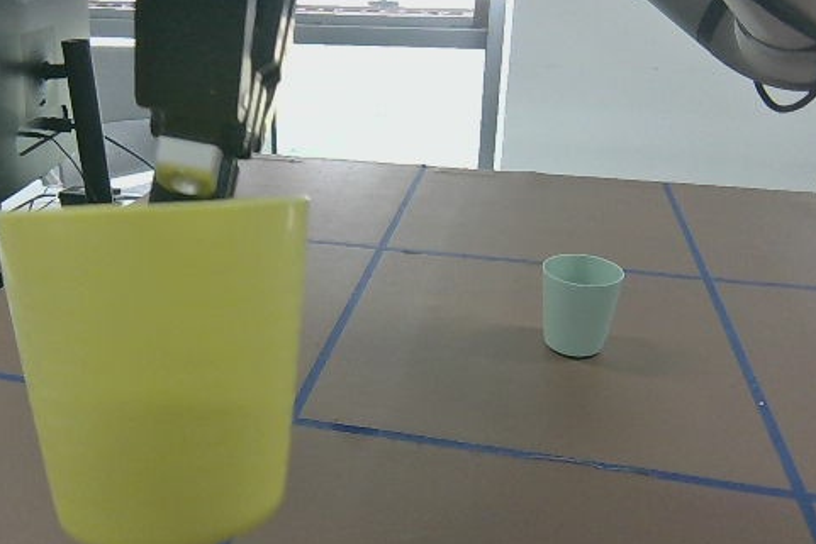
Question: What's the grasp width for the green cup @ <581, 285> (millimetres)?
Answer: Approximately 66 millimetres.

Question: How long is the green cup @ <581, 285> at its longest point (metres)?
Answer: Approximately 0.104 metres.

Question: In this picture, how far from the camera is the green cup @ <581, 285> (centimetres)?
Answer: Approximately 74.2 centimetres.

